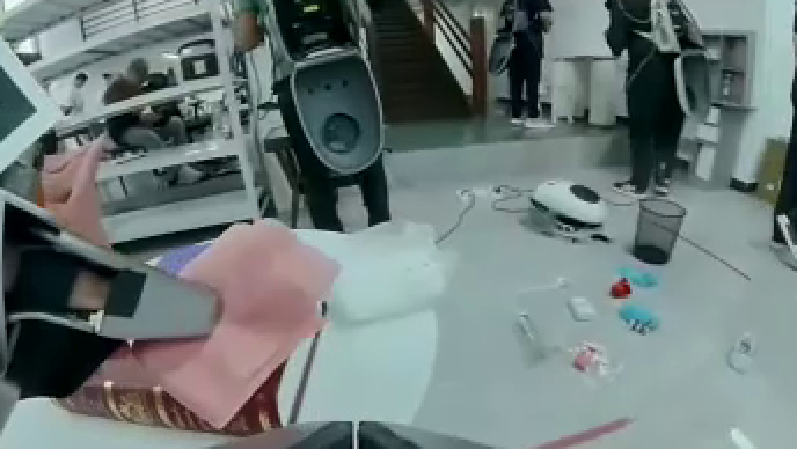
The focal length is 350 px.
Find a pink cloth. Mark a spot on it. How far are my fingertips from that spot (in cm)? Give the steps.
Where the fingertips would meet: at (334, 416), depth ≈ 10.7 cm
Pink cloth: at (272, 283), depth ≈ 19.7 cm
Forward = object depth - fingertip depth = 19.7 - 10.7 = 9.0 cm
Right of the fingertips ≈ -4.1 cm
Down from the fingertips ≈ -3.5 cm
Straight-line distance = √(forward² + right² + down²) = √(9.0² + (-4.1)² + (-3.5)²) = 10.5 cm
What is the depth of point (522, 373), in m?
1.02
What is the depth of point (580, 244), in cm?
166.4
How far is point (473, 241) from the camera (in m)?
1.84
